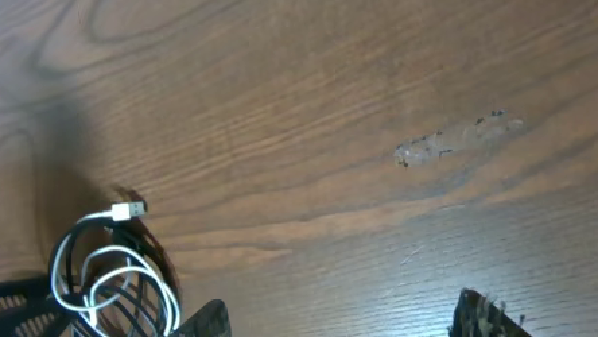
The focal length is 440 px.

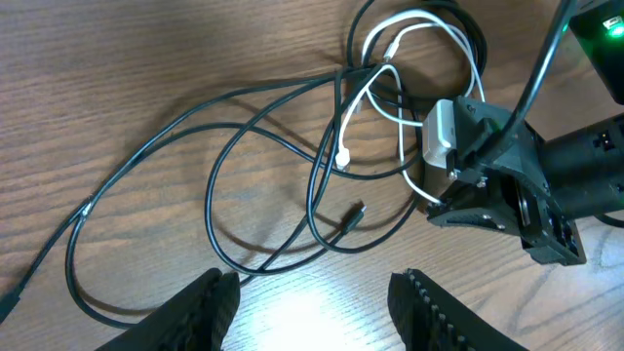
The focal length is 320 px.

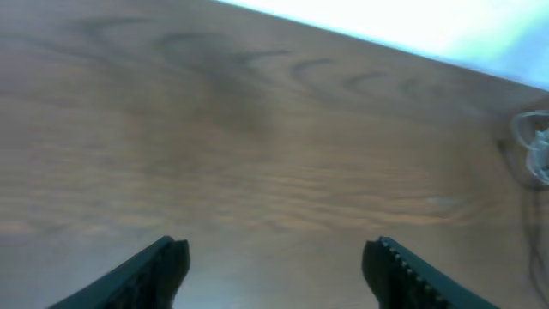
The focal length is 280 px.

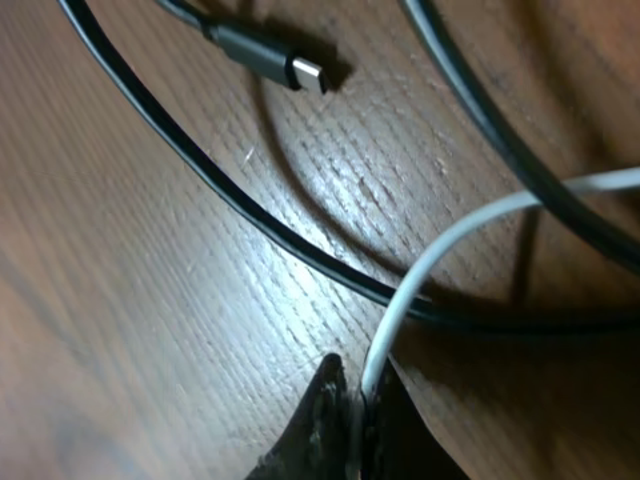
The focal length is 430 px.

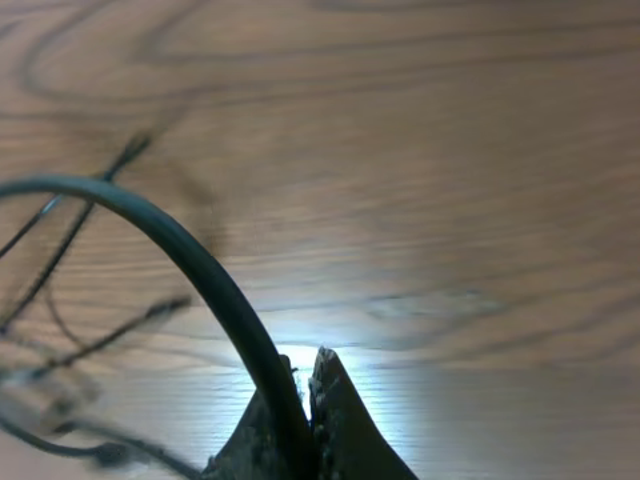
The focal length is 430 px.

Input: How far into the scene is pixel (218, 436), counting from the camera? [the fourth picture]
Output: around 141 mm
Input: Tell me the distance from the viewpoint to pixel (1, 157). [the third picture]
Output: around 288 mm
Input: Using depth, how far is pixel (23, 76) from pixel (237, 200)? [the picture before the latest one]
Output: around 104 mm
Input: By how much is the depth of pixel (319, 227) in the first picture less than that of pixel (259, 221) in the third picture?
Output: 50 mm
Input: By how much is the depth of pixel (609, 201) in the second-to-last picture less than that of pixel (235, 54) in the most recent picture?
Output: 222 mm
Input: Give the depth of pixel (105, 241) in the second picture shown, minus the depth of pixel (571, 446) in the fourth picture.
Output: 153 mm
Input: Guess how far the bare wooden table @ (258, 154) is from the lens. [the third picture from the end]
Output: around 394 mm
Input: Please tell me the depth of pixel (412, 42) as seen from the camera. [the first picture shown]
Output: around 283 mm
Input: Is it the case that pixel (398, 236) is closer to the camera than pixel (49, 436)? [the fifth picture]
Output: yes
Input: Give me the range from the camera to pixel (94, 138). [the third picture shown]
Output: around 324 mm
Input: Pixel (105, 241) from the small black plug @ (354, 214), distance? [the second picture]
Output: around 205 mm
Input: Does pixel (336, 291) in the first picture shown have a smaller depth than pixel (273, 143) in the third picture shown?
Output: yes
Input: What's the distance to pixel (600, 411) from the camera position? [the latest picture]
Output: around 290 mm
